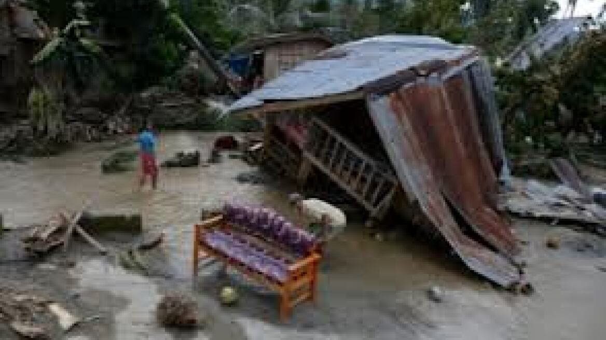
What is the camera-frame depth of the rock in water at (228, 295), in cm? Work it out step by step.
Edges: (228, 286), (228, 305)
Physical span parallel to the image plane ≈ 25.6 cm
Span in the image = 305 - 286 = 19 px
Focal length ≈ 730 px
Depth = focal length · physical span / span in the image = 730 · 25.6 / 19 = 983.6 cm
